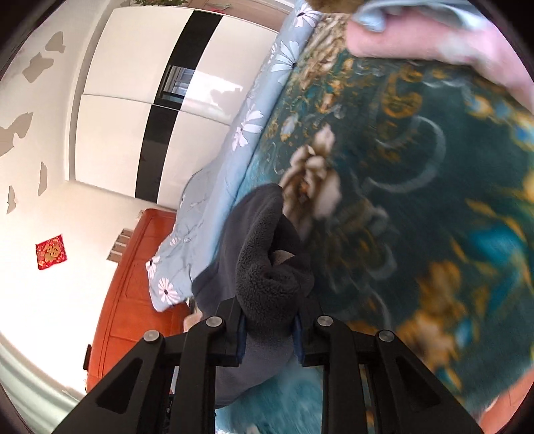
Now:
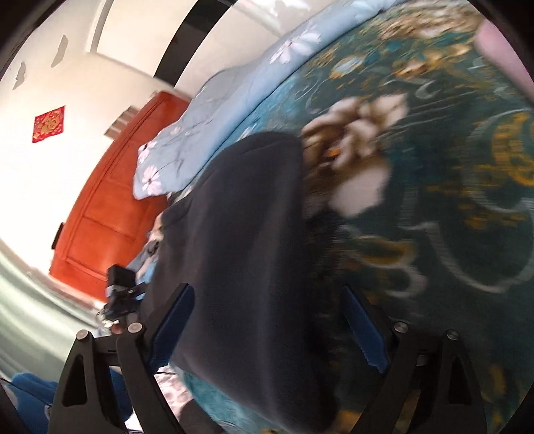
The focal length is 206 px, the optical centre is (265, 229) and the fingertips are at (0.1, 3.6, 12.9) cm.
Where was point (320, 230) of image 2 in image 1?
[317, 237]
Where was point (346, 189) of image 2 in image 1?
[320, 202]
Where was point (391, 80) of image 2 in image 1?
[320, 119]
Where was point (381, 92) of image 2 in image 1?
[316, 130]
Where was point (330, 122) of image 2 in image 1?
[295, 172]
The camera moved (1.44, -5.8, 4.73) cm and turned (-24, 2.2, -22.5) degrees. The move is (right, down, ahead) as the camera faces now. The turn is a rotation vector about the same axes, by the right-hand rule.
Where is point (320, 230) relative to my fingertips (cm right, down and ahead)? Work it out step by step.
Same point in image 1: (317, 237)
Lens distortion: small
Corrected for the turn = (317, 237) rotated by (24, -2.2, 22.5) degrees = (321, 169)
Disparity in y = 169 - 230 = -61 px
Pixels from centre = 169 - 229 = -60 px
Depth = (focal length · move down - pixels from centre · move ahead) / disparity = (206 · (-5.8) - (-60) · 4.73) / (-61) = (-1194.8 - (-283.8)) / (-61) = -911 / (-61) = 14.9 cm
Right of the camera = (x - centre x) · depth / focal length = (320 - 265) · 14.9 / 206 = 4.0 cm
Down from the camera = (y - centre y) · depth / focal length = (230 - 229) · 14.9 / 206 = 0.1 cm
Offset = (right, down, depth) - fingertips = (4.0, 0.1, 14.9) - (0.1, 3.6, 12.9) = (3.9, -3.5, 2.0) cm
If I closed now, would that point be between the fingertips? no
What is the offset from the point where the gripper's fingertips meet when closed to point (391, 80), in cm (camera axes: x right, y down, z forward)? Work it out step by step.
Same point in image 1: (320, 119)
Lens distortion: too large to triangulate
Depth ≈ 13.7 cm
Right of the camera ≈ 12.9 cm
Down from the camera ≈ -15.1 cm
Offset = (right, down, depth) - fingertips = (12.9, -15.1, 13.7) - (0.1, 3.6, 12.9) = (12.8, -18.7, 0.8) cm
If I closed now, would that point be between the fingertips? no
